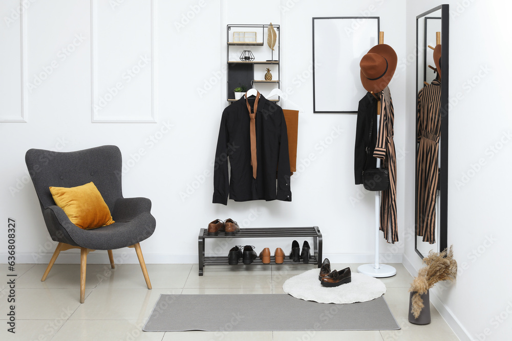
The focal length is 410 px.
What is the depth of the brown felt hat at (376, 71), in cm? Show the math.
Edge pixels: (378, 44), (377, 92)
Physical size parallel to the image plane ≈ 34.0 cm
Size in the image = √((378 − 377)² + (92 − 44)²) = 48 px
Depth = focal length × physical size ÷ size in the image = 410 × 34.0 ÷ 48 = 290.4 cm
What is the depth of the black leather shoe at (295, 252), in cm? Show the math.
Edge pixels: (296, 240), (294, 262)
Physical size parallel to the image plane ≈ 16.4 cm
Size in the image = √((296 − 294)² + (262 − 240)²) = 22 px
Depth = focal length × physical size ÷ size in the image = 410 × 16.4 ÷ 22 = 305.6 cm
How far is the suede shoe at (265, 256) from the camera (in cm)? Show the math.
Edge pixels: (265, 247), (265, 263)
Physical size parallel to the image plane ≈ 12.3 cm
Size in the image = 263 − 247 = 16 px
Depth = focal length × physical size ÷ size in the image = 410 × 12.3 ÷ 16 = 315.2 cm
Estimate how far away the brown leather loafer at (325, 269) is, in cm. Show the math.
Edge pixels: (326, 258), (321, 281)
Physical size parallel to the image plane ≈ 16.2 cm
Size in the image = √((326 − 321)² + (281 − 258)²) = 24 px
Depth = focal length × physical size ÷ size in the image = 410 × 16.2 ÷ 24 = 276.8 cm
